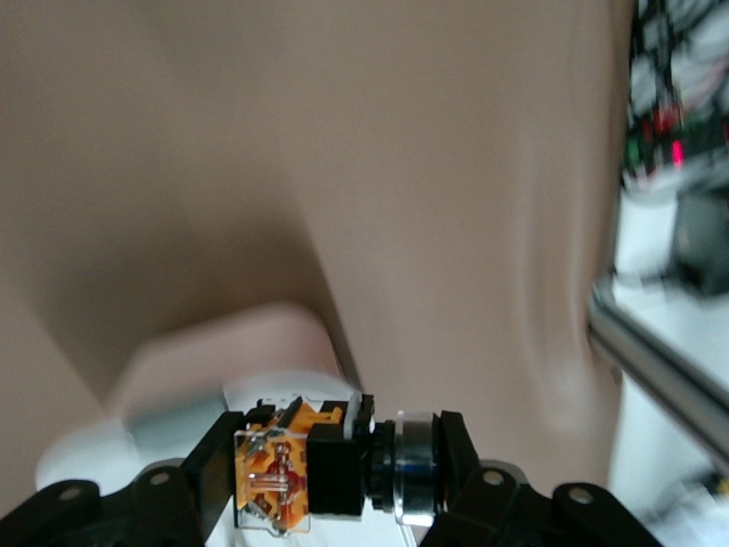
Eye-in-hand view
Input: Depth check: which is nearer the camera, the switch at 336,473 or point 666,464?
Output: The switch at 336,473 is nearer the lens.
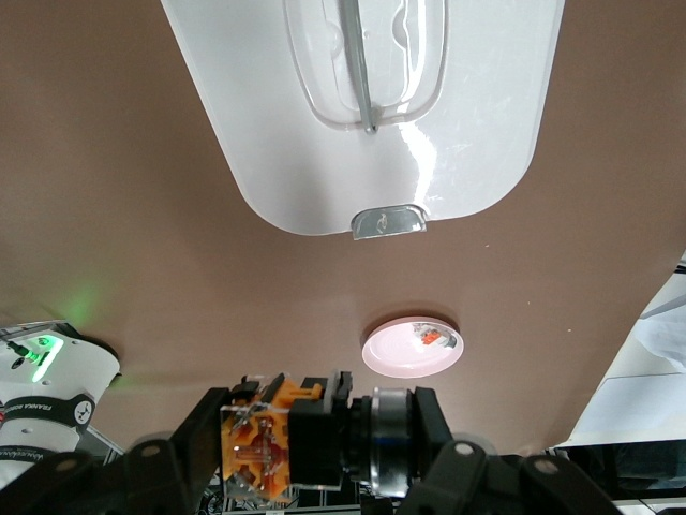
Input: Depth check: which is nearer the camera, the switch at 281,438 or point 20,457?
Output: The switch at 281,438 is nearer the lens.
